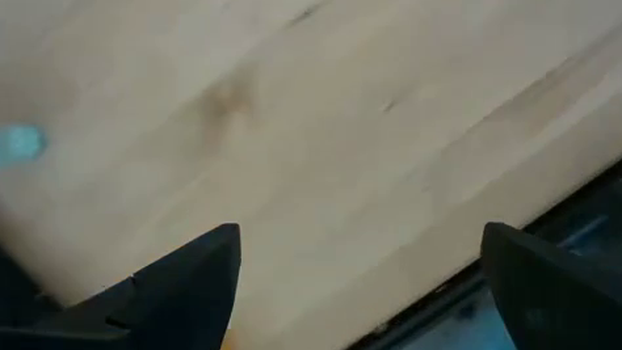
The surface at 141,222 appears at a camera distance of 32.8 cm.
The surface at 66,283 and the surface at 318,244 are 20.2 cm apart.
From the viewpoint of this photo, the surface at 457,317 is 35.8 cm away.
